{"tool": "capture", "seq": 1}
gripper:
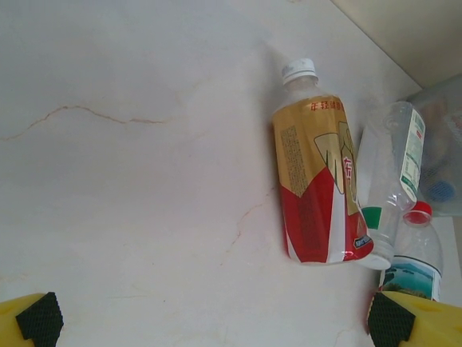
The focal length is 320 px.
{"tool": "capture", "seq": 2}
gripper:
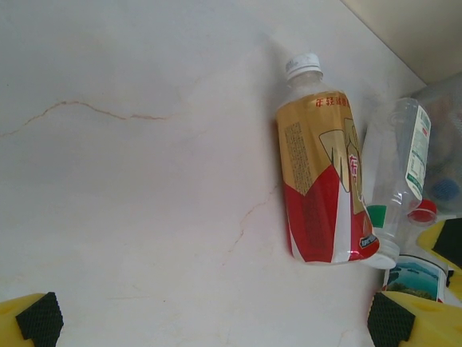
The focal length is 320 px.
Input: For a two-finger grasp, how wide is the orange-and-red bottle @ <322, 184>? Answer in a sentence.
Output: Width-wise, the orange-and-red bottle @ <322, 184> comes in at 64 mm.
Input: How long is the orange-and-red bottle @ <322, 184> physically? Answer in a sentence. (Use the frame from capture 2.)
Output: At its longest, the orange-and-red bottle @ <322, 184> measures roughly 181 mm.
